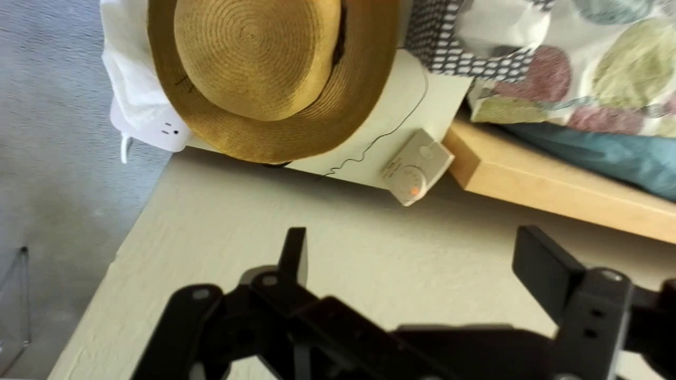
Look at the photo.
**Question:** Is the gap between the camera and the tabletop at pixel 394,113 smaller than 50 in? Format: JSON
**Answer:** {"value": true}

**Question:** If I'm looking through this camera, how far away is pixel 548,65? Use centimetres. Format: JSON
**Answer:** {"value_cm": 59.9}

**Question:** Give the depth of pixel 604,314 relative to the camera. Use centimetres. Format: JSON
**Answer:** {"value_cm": 9.1}

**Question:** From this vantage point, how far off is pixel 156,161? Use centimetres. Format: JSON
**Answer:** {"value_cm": 129.6}

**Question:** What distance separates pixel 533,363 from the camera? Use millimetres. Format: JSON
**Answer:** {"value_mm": 85}

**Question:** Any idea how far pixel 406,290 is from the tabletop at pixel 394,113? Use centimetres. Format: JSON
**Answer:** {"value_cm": 25.4}

